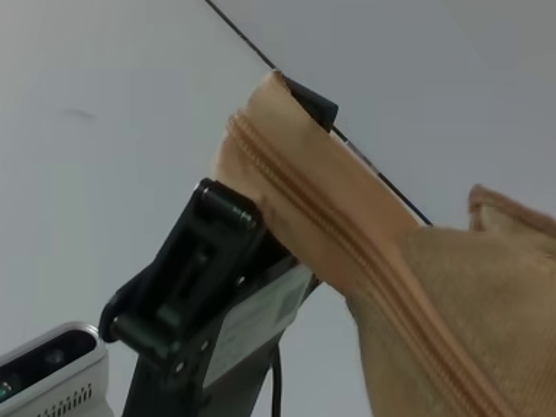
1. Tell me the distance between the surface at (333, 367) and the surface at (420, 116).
25.3cm
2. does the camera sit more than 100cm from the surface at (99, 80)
No
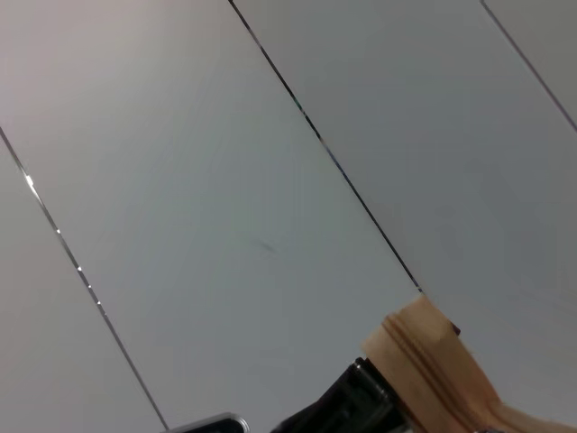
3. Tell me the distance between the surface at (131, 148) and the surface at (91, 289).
19.1cm
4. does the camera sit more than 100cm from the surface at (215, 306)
No
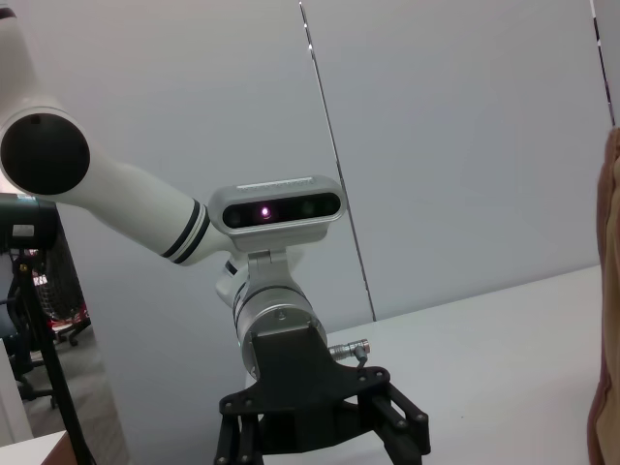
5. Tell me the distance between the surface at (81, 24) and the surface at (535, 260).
70.4cm
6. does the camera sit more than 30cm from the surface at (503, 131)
Yes
